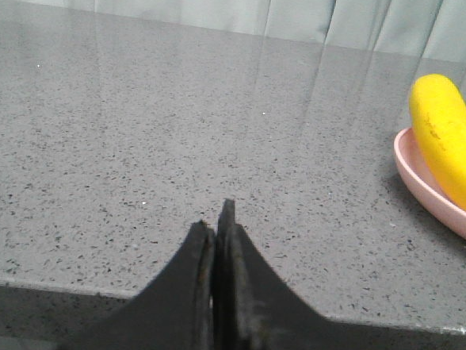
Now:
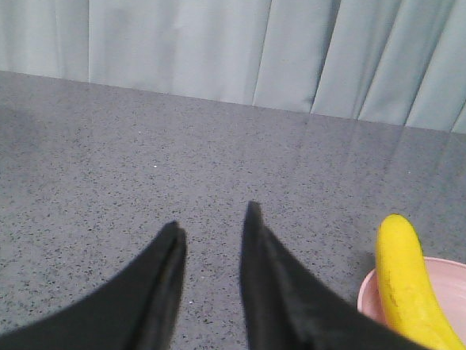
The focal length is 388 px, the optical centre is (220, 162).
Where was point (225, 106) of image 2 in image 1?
[236, 35]
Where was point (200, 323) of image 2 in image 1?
[225, 165]
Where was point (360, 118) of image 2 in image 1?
[375, 49]
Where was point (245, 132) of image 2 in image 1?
[258, 51]
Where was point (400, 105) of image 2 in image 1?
[417, 35]
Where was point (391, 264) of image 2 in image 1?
[430, 107]
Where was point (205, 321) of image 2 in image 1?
[230, 165]
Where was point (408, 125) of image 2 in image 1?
[425, 56]
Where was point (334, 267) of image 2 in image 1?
[361, 139]
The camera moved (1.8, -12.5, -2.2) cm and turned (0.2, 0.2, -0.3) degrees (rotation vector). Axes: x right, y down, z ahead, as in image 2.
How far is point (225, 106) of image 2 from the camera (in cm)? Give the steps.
Match in image 1: (236, 35)
Lens distortion: small
With the camera's turn undone = (236, 35) rotated by (-0.2, -0.2, 0.3) degrees = (235, 37)
Parallax in y = 37 - 106 = -69 px
Pixels from centre = 37 - 162 = -125 px
Depth = (focal length · move down - pixels from centre · move ahead) / parallax = (388 · (-12.5) - (-125) · (-2.2)) / (-69) = (-4850 - 275) / (-69) = -5125 / (-69) = 74.3 cm
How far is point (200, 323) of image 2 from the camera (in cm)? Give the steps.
Match in image 1: (225, 165)
Lens distortion: small
With the camera's turn undone = (225, 165) rotated by (-0.2, -0.2, 0.3) degrees = (224, 166)
Parallax in y = 166 - 323 = -157 px
Pixels from centre = 166 - 162 = 4 px
Depth = (focal length · move down - pixels from centre · move ahead) / parallax = (388 · (-12.5) - 4 · (-2.2)) / (-157) = (-4850 - (-8.8)) / (-157) = -4841.2 / (-157) = 30.8 cm
